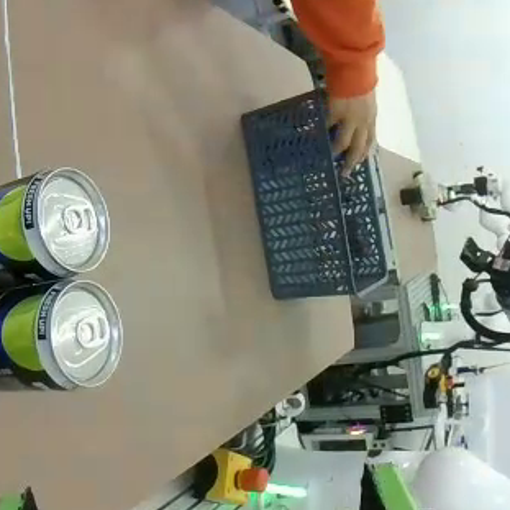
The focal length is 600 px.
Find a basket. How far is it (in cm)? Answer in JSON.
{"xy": [323, 222], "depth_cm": 78.5}
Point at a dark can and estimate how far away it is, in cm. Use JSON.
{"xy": [35, 230], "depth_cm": 27.8}
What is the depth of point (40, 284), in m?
0.302
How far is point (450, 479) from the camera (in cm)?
83.0
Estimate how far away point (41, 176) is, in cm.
29.0
